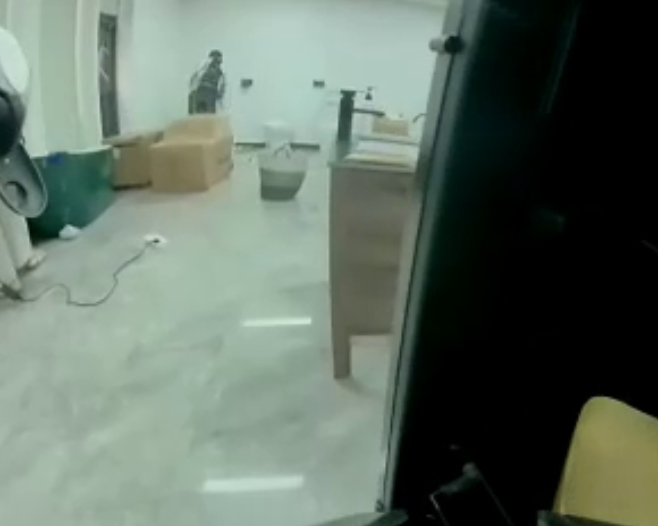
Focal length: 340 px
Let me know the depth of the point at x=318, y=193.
It's about 348.0 centimetres away.

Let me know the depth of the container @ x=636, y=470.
It's about 16.2 centimetres away.

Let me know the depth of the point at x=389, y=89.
It's about 517.9 centimetres away.

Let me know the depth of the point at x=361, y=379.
It's about 123.7 centimetres away.

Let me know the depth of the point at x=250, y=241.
It's about 241.3 centimetres away.

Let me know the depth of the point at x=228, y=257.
It's about 220.4 centimetres away.

